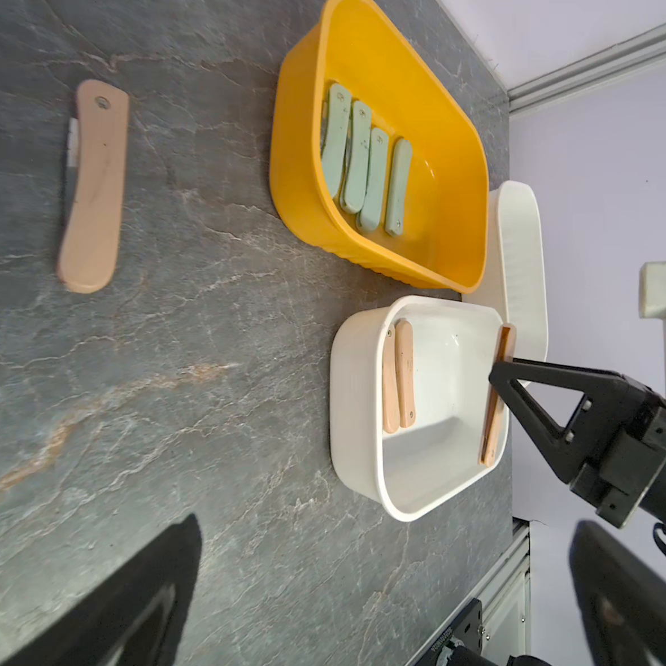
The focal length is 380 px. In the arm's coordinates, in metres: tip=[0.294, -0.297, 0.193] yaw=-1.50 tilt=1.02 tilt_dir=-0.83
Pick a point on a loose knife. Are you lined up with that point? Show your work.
Loose knife: pixel (92, 189)
Going straight down, the gripper lands at: (115, 452)
Error right in the image ≈ -0.021 m
Error up in the image ≈ 0.124 m
Image right, in the arm's axes = (cos(yaw), sin(yaw)) = (cos(-1.50), sin(-1.50)) = (0.071, -0.997)
Image up, in the arm's axes = (-sin(yaw), cos(yaw)) = (0.997, 0.071)
Move = error right × image right + error up × image up = -0.021 × (0.071, -0.997) + 0.124 × (0.997, 0.071) = (0.122, 0.030) m
Goal = tip + move = (0.294, -0.297) + (0.122, 0.030) = (0.416, -0.267) m
Distance to move = √(0.122² + 0.030²) = 0.126 m
Lined up (within 0.02 m)? 0.126 ≥ 0.02, so no
